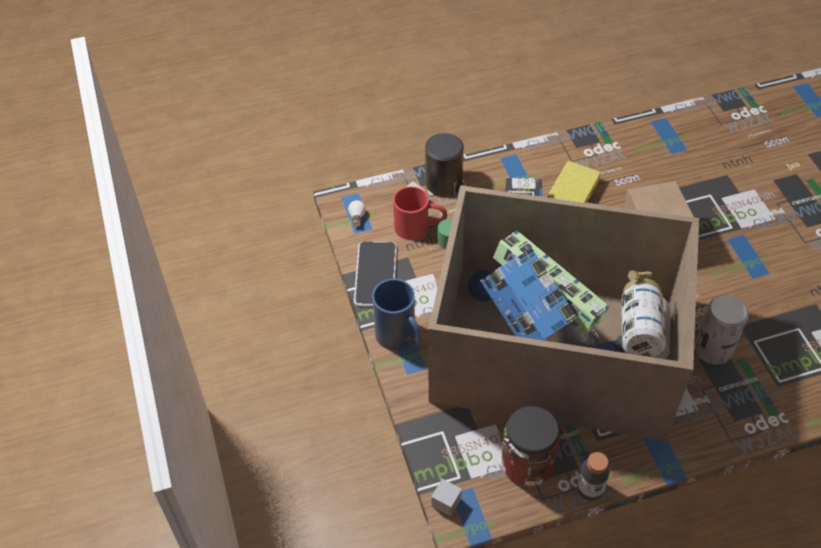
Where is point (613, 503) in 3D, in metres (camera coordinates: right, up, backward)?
(0.324, -0.366, -1.668)

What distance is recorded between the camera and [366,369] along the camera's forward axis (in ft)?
8.655

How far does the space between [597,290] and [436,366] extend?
39.4 centimetres

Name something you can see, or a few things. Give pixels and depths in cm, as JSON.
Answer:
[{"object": "can", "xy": [444, 164], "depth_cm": 198.4}, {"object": "block", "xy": [445, 497], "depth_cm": 163.3}]

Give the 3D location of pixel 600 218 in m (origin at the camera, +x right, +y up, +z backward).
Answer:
(0.321, 0.093, -1.764)

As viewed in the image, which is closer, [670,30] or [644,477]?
[644,477]

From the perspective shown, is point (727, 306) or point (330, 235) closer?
point (727, 306)

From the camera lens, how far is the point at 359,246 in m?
1.978

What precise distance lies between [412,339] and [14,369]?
1.314 metres

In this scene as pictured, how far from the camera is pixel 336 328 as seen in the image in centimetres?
271.6

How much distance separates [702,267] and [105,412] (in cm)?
148.1

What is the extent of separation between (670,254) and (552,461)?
429mm

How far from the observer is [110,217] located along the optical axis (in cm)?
142.6

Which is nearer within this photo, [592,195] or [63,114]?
[592,195]

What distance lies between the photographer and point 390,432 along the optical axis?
2527 mm

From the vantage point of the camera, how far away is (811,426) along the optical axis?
1.739m

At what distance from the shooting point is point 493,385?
169.7 centimetres

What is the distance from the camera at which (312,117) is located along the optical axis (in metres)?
3.192
